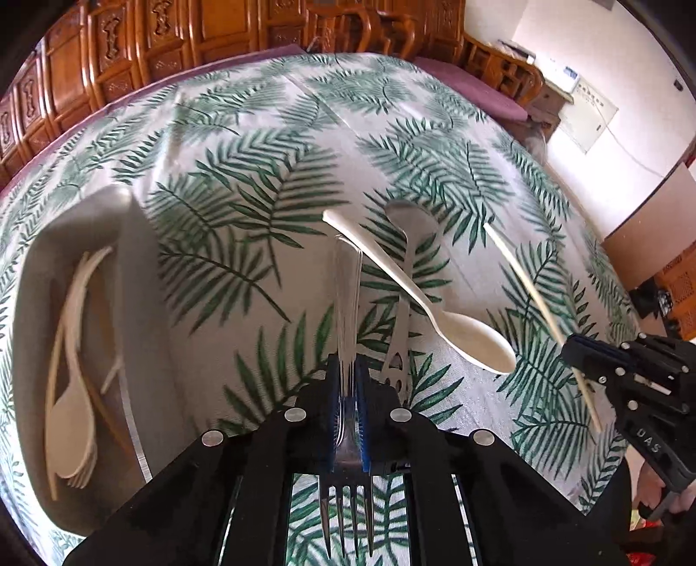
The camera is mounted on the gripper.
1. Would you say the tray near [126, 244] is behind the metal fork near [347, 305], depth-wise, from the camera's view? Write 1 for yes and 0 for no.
0
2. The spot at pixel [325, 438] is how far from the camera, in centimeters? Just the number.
7
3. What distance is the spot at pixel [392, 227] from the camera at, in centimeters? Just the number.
19
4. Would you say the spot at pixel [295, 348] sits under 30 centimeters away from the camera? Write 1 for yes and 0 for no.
1
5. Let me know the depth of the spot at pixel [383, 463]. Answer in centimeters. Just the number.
6
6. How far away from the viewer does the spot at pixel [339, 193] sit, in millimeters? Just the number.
200
